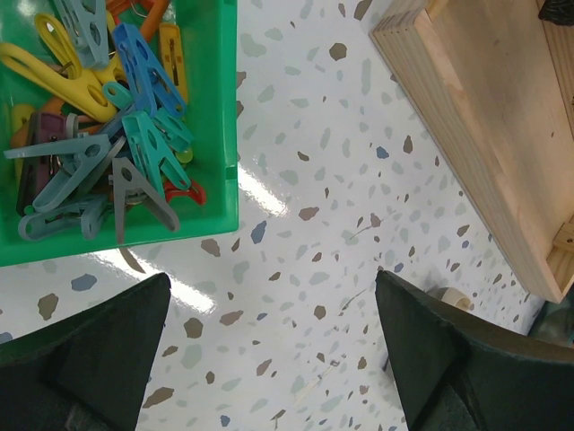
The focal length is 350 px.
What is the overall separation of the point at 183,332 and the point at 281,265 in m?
0.104

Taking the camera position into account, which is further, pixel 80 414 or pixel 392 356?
pixel 392 356

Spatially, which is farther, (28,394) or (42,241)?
(42,241)

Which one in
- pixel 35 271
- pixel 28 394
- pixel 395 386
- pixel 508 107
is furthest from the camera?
pixel 395 386

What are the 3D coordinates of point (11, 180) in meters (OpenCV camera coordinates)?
(-0.139, -0.019, 0.171)

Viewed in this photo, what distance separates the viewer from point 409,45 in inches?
11.64

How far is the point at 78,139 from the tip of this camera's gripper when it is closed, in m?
0.118

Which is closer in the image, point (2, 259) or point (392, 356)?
point (392, 356)

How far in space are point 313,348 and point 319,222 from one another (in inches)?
5.70

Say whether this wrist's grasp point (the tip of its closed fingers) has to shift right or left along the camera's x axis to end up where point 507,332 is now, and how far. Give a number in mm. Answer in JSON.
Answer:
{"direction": "right", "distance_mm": 60}

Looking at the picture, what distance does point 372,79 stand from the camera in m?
0.331

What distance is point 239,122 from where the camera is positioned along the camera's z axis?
27.5cm

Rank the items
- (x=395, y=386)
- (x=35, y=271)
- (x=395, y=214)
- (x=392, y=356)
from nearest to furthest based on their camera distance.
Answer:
1. (x=392, y=356)
2. (x=35, y=271)
3. (x=395, y=214)
4. (x=395, y=386)

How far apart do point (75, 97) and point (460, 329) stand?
209 mm

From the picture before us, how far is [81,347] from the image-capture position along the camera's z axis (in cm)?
8.3

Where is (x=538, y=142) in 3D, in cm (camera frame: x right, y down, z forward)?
(36.2, -11.2, 50.9)

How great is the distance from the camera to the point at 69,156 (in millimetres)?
172

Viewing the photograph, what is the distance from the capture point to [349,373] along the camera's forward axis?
16.76 inches

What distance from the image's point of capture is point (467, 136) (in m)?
0.353

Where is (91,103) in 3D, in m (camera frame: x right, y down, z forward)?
(-0.112, -0.063, 0.191)

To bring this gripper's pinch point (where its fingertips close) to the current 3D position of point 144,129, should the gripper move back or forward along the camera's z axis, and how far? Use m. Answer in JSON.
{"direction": "forward", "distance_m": 0.037}

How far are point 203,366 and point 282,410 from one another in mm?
125

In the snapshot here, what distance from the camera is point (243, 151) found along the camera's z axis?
11.13 inches

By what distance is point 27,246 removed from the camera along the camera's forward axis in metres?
0.155

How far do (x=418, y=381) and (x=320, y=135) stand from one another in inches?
9.77

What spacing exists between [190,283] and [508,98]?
1.449 feet

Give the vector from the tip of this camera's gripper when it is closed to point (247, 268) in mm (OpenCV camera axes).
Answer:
(-32, 20, 165)
